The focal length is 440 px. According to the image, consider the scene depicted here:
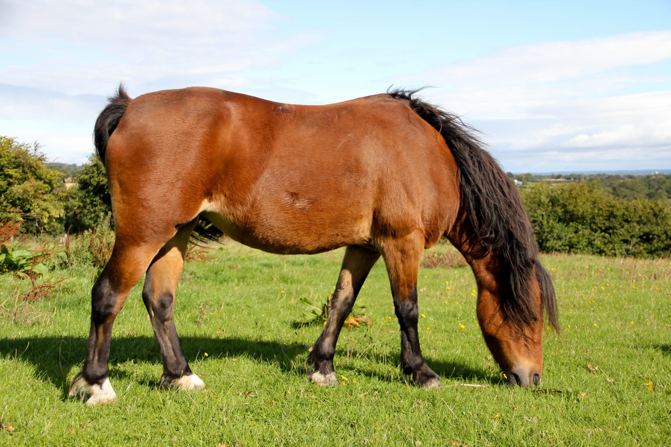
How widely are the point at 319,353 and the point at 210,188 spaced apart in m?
1.90

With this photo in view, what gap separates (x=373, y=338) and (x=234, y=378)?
2090mm

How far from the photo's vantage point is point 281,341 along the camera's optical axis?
5.46 meters

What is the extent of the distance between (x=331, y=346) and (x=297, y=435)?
1.27 m

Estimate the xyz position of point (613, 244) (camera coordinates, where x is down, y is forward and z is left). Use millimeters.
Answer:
(1281, 27031, -17143)

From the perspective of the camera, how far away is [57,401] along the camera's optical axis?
334 cm

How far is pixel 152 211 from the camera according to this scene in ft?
10.9

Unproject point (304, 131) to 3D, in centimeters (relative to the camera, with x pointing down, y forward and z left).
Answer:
(-78, 374, 27)

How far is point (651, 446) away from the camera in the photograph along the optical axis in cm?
299

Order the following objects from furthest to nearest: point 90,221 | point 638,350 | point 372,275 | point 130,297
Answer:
point 90,221
point 372,275
point 130,297
point 638,350

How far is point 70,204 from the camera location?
110 feet

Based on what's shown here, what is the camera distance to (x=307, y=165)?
3637 mm

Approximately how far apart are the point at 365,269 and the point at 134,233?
2.19 m

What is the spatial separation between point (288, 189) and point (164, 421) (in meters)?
1.96

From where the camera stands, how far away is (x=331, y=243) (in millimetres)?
3877

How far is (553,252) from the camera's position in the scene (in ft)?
70.8

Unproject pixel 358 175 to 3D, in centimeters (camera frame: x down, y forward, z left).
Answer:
(-42, 378, -20)

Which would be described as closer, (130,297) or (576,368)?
(576,368)

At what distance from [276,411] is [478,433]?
1.50m

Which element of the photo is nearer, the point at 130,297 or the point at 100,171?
the point at 130,297

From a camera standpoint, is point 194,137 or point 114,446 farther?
point 194,137

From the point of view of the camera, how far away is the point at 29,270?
22.2 ft

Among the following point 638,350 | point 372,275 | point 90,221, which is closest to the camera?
point 638,350
